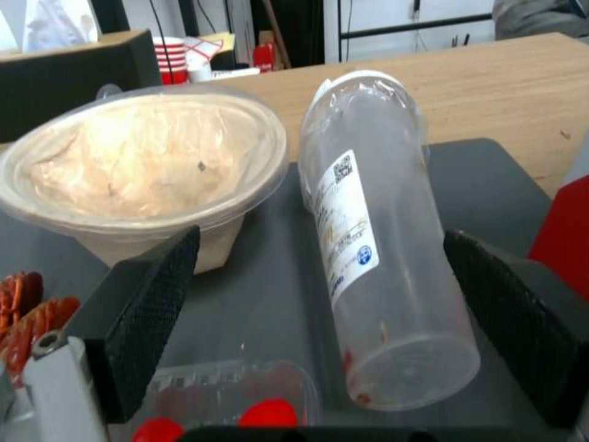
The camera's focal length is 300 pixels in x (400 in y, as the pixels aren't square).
Depth-wise, the spot at (x=101, y=310) or the shallow beige bowl at (x=147, y=172): which comes first? spot at (x=101, y=310)
What's the z-distance of the spot at (x=350, y=271) from the camera? (in metres) 0.140
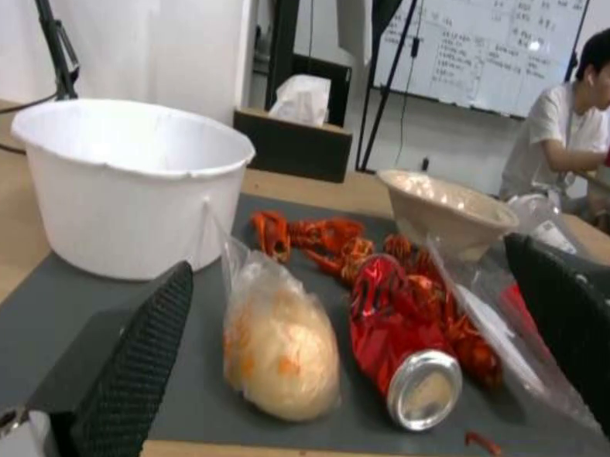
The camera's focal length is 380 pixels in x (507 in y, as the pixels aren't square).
Depth-wise, the crushed red can at (x=399, y=349) or the spot at (x=423, y=60): which comes first? crushed red can at (x=399, y=349)
What's the z-distance of the spot at (x=532, y=406) from the camera? (in metres) 0.330
